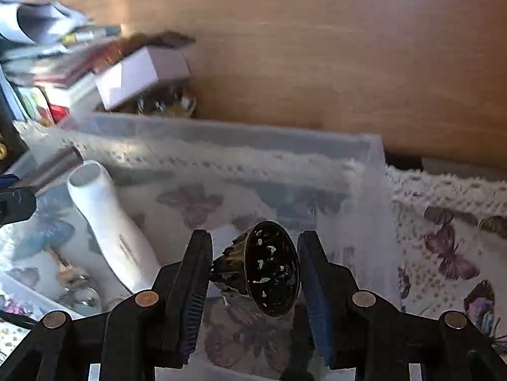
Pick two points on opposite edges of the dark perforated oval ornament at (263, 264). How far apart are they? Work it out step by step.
Real size: about 2.9 cm
Opposite edges: (246, 297), (284, 228)
Size in the image = sqrt((284 - 246)^2 + (297 - 228)^2) = 79 px
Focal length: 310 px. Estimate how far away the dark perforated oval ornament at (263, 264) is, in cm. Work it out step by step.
Distance from the camera = focal length * real size / size in the image = 310 * 2.9 / 79 = 11.4 cm
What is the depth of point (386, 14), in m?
0.238
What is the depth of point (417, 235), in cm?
21.4
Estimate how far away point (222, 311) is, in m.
0.177
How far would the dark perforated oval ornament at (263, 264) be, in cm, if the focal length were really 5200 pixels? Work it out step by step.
Distance from the camera = focal length * real size / size in the image = 5200 * 2.9 / 79 = 190.9 cm
